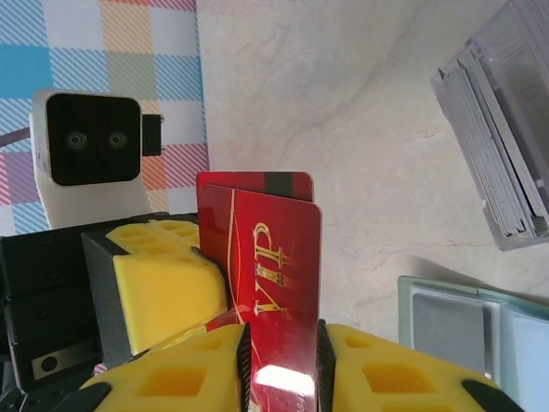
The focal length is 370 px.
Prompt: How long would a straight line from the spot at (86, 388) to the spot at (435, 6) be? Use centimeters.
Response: 29 centimeters

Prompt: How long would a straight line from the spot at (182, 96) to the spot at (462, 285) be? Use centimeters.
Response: 64 centimeters

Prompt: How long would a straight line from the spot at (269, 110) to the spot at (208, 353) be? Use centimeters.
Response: 43 centimeters

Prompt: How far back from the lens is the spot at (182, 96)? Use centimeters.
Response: 74 centimeters

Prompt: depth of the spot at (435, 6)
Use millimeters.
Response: 246 millimeters

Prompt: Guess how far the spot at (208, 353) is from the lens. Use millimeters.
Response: 74 millimeters

